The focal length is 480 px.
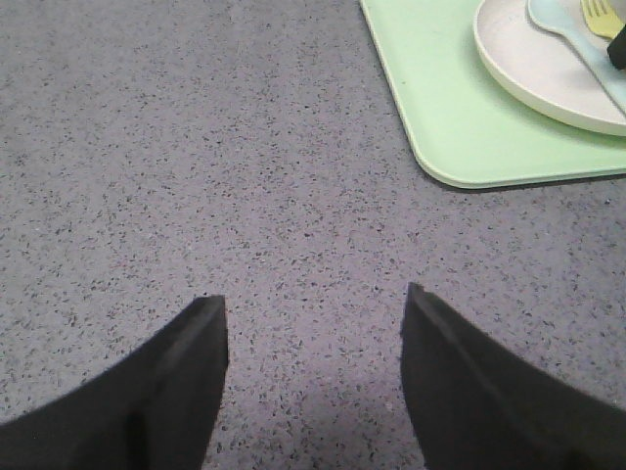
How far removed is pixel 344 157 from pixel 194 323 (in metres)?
0.247

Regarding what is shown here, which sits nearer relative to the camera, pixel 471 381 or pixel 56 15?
pixel 471 381

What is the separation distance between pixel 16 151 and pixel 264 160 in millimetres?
172

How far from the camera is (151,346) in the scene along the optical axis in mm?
89

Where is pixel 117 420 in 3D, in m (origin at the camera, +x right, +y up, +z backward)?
(-0.027, -0.029, -0.067)

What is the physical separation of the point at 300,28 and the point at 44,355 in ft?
1.067

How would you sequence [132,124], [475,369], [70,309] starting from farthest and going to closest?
1. [132,124]
2. [70,309]
3. [475,369]

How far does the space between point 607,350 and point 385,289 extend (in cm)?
11.7

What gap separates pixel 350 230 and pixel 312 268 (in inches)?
1.43

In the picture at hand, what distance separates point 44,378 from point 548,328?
0.259m

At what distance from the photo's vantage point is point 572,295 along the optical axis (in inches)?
10.63

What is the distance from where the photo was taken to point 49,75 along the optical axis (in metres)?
0.385

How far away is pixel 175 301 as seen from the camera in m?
0.264

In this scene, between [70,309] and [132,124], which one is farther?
[132,124]

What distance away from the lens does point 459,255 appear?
0.285m

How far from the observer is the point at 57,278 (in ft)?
0.893

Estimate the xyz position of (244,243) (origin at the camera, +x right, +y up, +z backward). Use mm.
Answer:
(-42, -18, -287)

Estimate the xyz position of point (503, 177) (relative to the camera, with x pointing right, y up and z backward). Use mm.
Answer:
(121, 23, -308)

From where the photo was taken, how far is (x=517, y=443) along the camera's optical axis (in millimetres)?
67

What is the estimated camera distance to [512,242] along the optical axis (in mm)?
291

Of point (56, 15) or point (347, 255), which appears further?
point (56, 15)

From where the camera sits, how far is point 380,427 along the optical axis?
0.226 m

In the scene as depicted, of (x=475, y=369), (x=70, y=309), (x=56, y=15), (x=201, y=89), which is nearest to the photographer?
(x=475, y=369)
